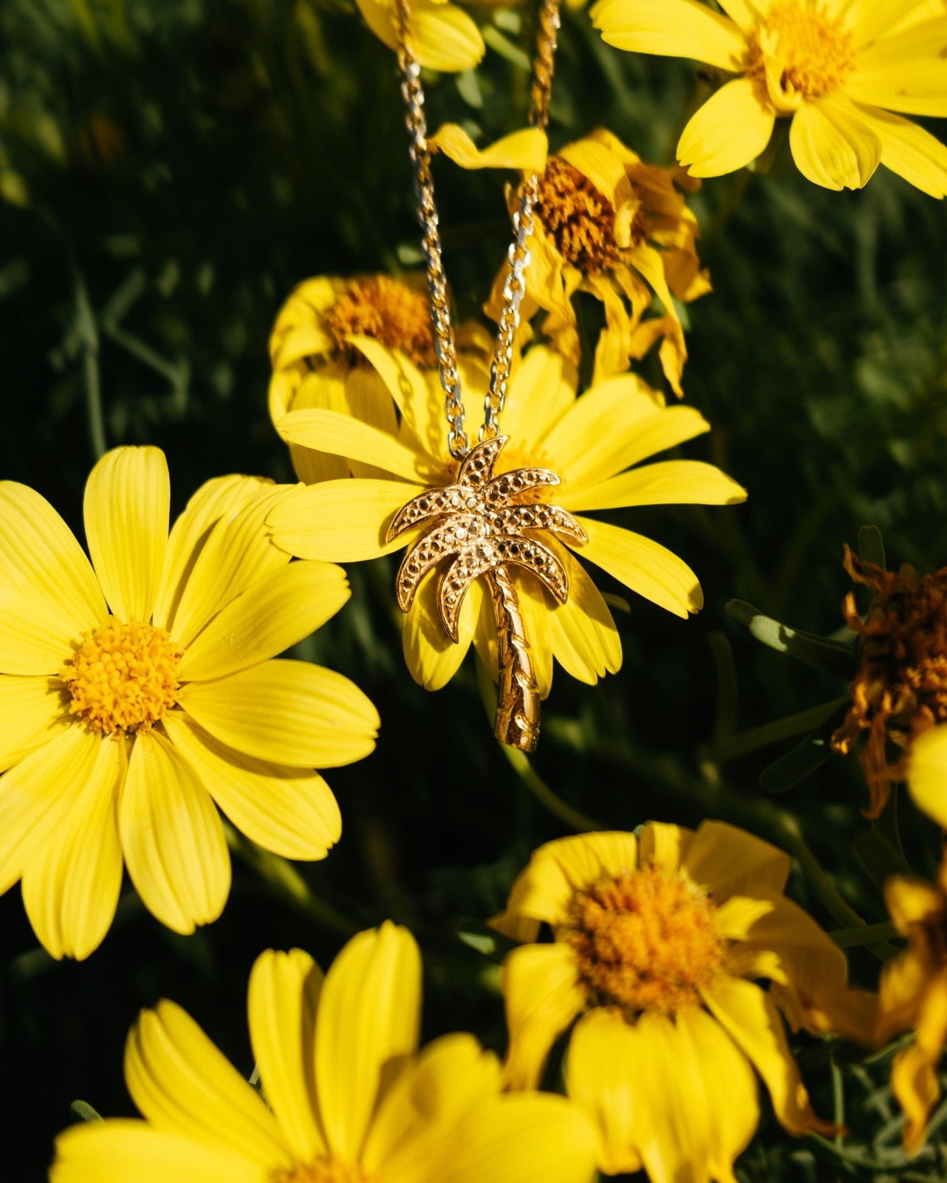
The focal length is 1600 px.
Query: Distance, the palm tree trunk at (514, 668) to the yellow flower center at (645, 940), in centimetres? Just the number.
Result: 3.2
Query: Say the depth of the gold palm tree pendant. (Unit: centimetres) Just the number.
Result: 17.7
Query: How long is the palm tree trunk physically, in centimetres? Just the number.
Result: 2.0
